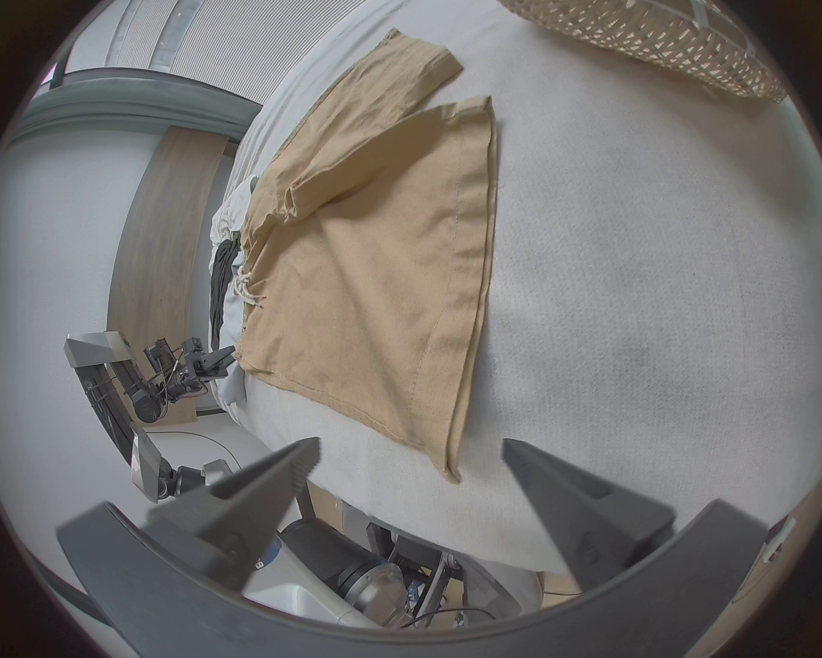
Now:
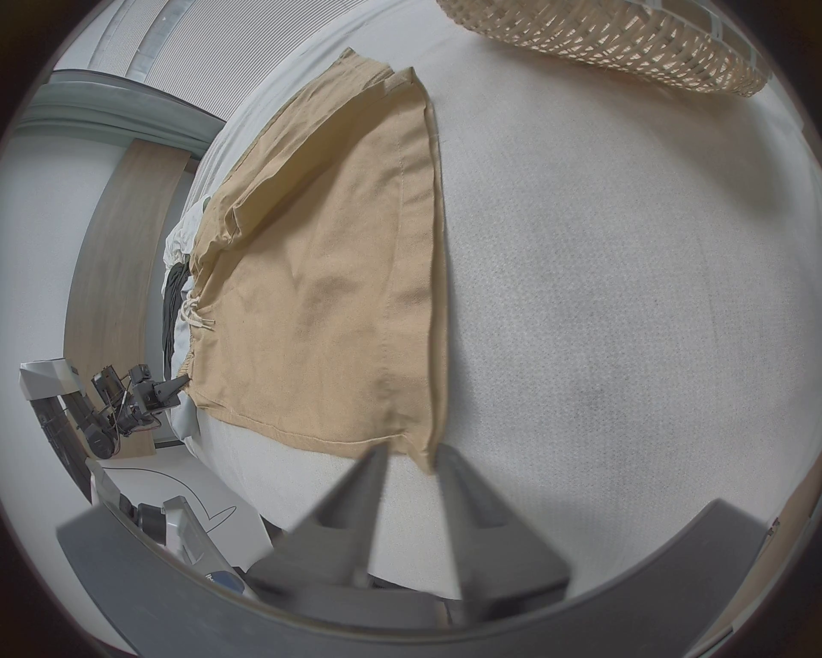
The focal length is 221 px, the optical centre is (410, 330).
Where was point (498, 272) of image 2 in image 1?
[563, 240]
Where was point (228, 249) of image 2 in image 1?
[283, 225]
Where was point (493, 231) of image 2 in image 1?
[558, 205]
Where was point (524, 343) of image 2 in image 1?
[584, 302]
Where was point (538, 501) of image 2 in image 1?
[589, 452]
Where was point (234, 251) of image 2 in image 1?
[289, 227]
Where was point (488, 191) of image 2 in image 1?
[552, 169]
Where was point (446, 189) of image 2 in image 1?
[514, 166]
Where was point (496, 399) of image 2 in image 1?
[558, 352]
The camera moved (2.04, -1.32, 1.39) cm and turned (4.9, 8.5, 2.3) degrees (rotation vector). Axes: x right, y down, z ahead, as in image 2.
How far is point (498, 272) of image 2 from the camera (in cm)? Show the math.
In image 1: (563, 240)
Lens distortion: too large to triangulate
Depth by eye ≈ 9.0 cm
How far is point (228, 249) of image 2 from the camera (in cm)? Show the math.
In image 1: (283, 225)
Lens distortion: too large to triangulate
Depth by eye ≈ 22.2 cm
